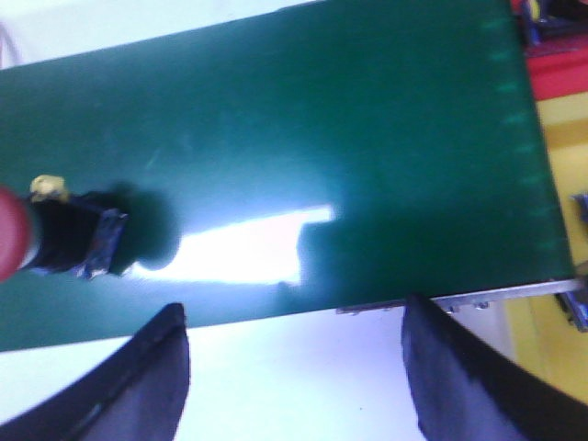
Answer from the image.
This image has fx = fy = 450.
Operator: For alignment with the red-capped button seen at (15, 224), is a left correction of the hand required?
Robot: Yes
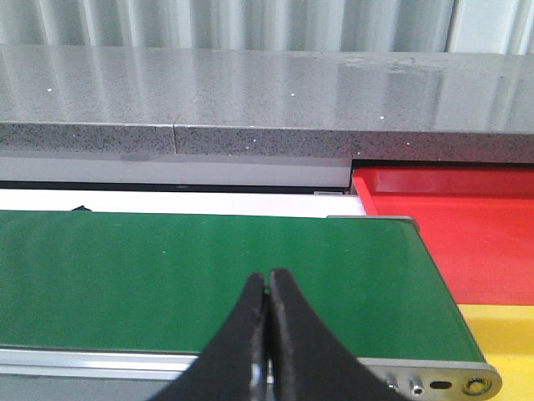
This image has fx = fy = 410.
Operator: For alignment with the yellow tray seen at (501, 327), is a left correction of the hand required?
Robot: No
